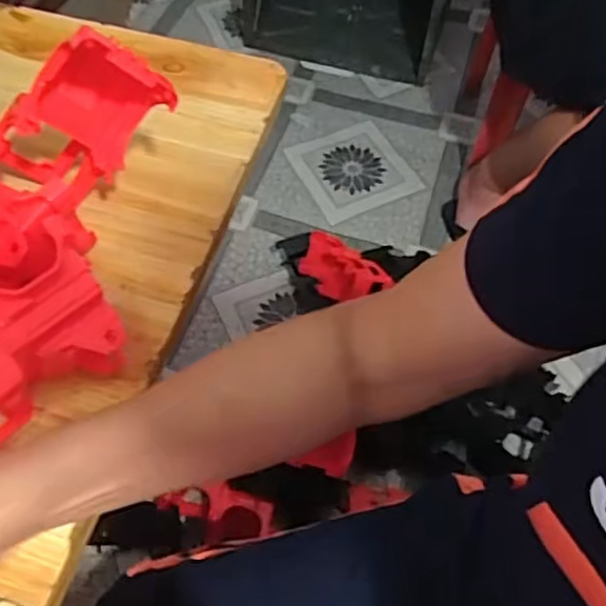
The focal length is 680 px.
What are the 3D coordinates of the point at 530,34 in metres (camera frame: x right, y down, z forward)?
(0.369, -0.446, 1.164)

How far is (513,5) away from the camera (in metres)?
1.124

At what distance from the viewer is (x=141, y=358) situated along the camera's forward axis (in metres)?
0.449

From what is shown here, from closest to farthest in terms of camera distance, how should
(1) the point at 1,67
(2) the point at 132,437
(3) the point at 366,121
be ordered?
(2) the point at 132,437, (1) the point at 1,67, (3) the point at 366,121

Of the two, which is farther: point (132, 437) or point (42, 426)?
point (42, 426)

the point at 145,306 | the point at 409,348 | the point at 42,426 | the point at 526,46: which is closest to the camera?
the point at 409,348

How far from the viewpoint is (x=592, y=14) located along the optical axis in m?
1.152

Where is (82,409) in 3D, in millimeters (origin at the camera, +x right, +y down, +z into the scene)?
(-144, 69, 426)

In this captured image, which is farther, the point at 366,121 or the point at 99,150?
the point at 366,121

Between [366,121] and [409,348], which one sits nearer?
[409,348]

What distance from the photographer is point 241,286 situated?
1.166 m

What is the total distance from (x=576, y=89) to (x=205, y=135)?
90.1 cm

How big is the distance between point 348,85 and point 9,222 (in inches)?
50.06

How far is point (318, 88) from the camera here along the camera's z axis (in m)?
1.508

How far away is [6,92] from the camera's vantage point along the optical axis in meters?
0.596

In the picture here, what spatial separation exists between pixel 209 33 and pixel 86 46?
1266 mm

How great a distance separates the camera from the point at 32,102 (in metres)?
0.431

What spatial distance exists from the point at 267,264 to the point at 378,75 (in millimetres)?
636

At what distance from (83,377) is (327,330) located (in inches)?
6.53

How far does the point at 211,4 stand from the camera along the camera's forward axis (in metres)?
1.634

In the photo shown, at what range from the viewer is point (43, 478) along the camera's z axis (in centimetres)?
27.8

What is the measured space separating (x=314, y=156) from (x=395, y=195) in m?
0.182

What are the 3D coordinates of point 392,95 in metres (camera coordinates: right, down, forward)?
(0.195, -0.470, 1.548)
